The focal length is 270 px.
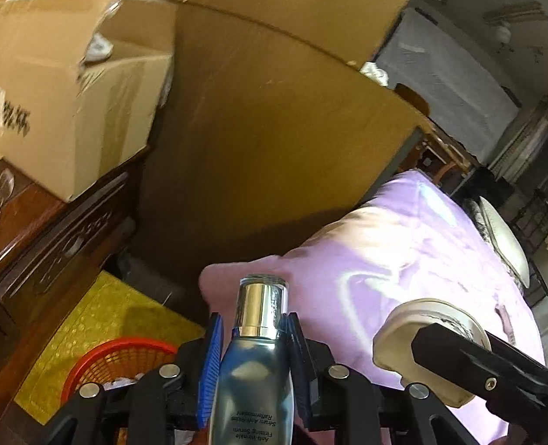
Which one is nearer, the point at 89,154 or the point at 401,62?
the point at 89,154

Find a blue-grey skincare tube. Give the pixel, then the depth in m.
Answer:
[250,415], 0.079 m

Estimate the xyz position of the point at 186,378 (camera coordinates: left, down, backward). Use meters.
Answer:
(0.028, 0.050, -0.073)

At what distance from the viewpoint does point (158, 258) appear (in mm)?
670

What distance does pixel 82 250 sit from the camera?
38.3 centimetres

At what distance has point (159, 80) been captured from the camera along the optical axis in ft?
1.087

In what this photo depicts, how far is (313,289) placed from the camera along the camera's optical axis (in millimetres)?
252

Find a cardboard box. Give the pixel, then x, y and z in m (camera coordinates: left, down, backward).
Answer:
(66, 87), at (0.208, -0.149, -0.191)

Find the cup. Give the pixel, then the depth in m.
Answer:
(392, 343), 0.100 m

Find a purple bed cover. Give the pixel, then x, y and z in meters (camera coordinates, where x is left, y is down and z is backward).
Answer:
(407, 262), at (-0.197, 0.054, -0.358)

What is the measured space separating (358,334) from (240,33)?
1.470 feet

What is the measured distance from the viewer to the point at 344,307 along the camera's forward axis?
0.243 m

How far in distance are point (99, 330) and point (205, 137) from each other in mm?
422

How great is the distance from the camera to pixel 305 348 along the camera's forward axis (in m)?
0.090

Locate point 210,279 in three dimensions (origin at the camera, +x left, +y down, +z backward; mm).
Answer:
(84, 76, -345)

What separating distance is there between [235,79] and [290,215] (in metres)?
0.268

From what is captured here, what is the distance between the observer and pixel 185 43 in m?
0.376

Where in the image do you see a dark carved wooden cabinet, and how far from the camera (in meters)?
(49, 236), 0.281 meters

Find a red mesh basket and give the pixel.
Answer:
(123, 362)

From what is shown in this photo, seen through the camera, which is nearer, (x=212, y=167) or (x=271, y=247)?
(x=212, y=167)

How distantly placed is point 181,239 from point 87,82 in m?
0.455

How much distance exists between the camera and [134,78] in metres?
0.274

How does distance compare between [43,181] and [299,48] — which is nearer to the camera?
[43,181]
